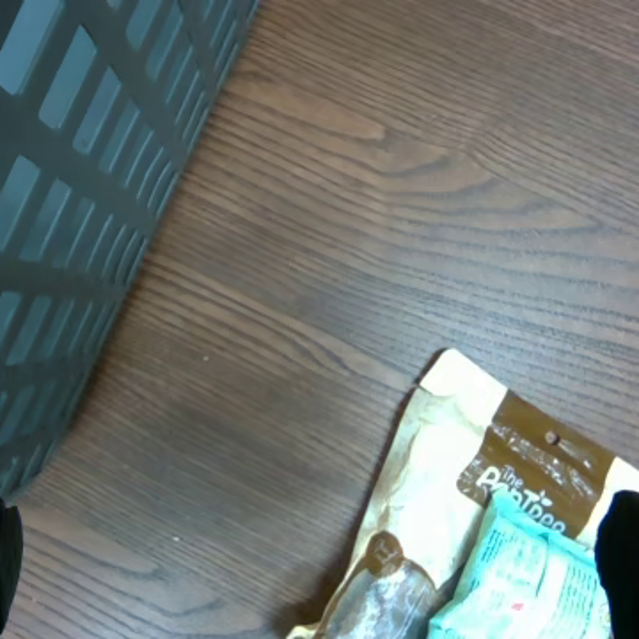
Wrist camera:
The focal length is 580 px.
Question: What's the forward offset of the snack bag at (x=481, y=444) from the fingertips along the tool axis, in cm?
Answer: 17.8 cm

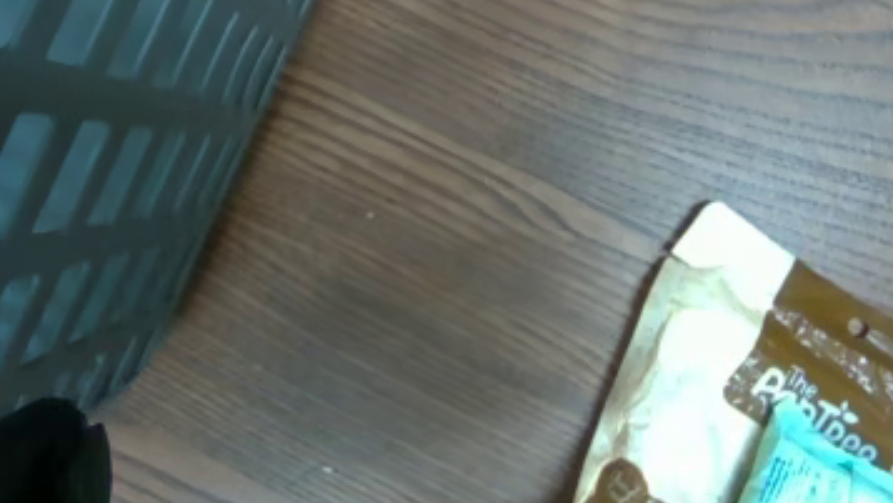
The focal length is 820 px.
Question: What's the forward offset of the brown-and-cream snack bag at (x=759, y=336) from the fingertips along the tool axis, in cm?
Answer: 17.8 cm

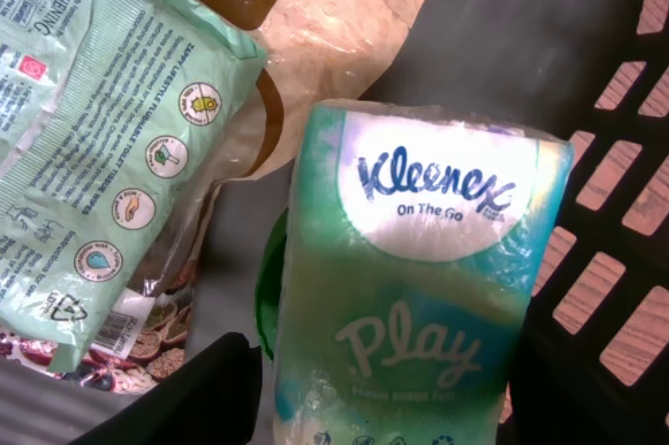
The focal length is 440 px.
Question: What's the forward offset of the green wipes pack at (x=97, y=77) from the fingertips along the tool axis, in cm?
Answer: 6.0 cm

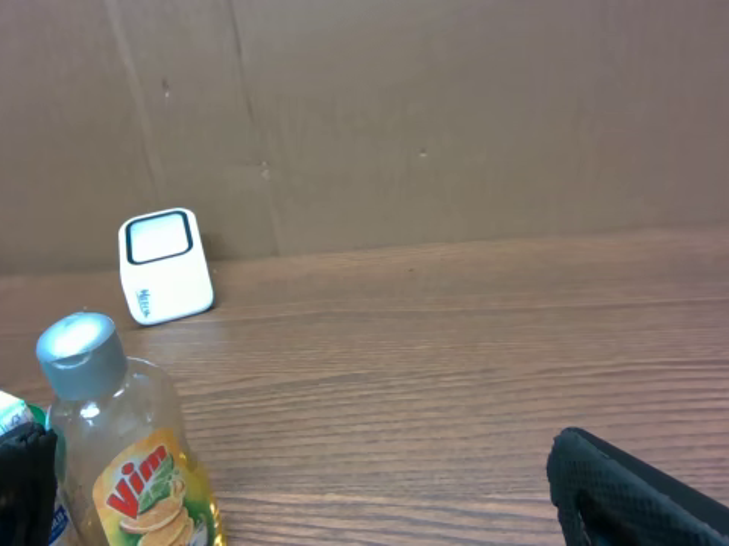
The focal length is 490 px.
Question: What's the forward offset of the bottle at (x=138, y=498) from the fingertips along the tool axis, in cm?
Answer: 8.2 cm

